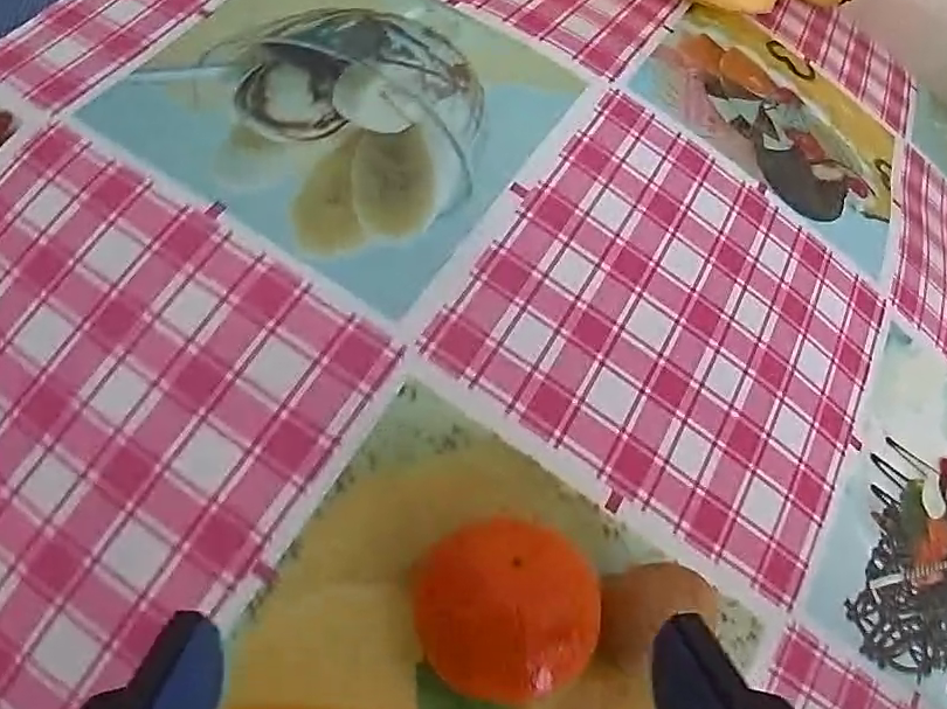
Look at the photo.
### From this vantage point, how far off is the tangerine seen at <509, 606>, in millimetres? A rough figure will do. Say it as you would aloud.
One hundred twenty-nine millimetres

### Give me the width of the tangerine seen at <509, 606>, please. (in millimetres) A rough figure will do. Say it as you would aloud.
Thirty-six millimetres

